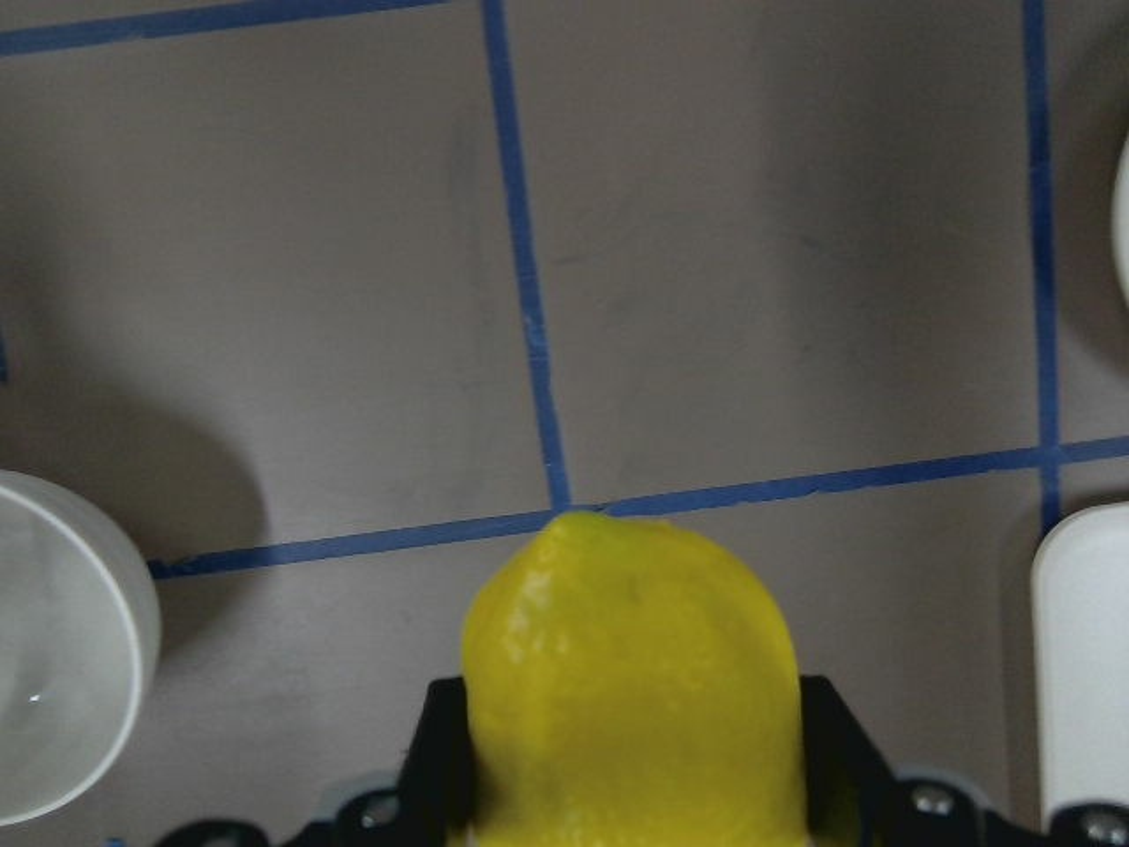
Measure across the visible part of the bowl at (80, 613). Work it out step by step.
Physical size ≈ 12.0 cm
Edge pixels: (80, 498), (80, 793)
Size in pixels = 793 - 498 = 295 px
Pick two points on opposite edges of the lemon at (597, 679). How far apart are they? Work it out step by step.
Physical size ≈ 5.6 cm
Edge pixels: (464, 679), (798, 679)
Size in pixels = 798 - 464 = 334 px
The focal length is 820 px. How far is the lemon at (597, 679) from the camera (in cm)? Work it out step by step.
Depth = focal length × physical size / size in pixels = 820 × 5.6 / 334 = 13.7 cm
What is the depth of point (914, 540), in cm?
40.1
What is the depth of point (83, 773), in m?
0.34
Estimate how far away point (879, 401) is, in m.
0.39
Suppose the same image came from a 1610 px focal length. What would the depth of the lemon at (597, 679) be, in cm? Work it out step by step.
Depth = focal length × physical size / size in pixels = 1610 × 5.6 / 334 = 27.0 cm
